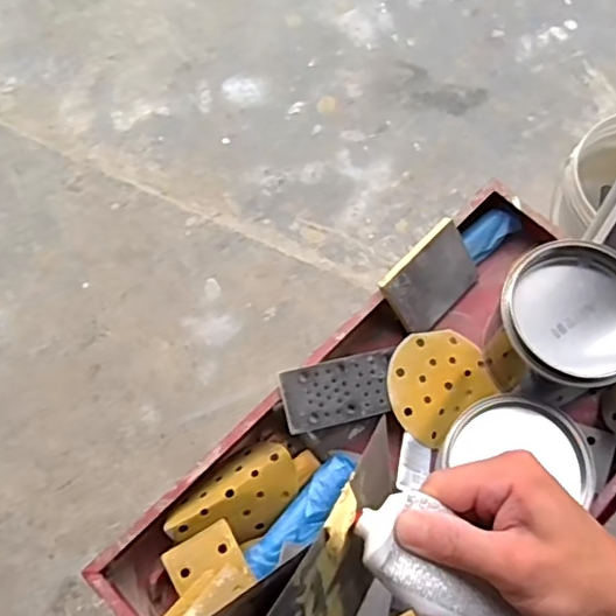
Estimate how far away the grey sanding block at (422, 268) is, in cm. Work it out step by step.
Endpoints: (395, 313), (465, 245)
Physical size: about 11.8 cm
Size in pixels = sqrt((465 - 395)^2 + (313 - 245)^2) = 98 px
Focal length: about 650 px
Distance = focal length * physical size / size in pixels = 650 * 11.8 / 98 = 78.3 cm
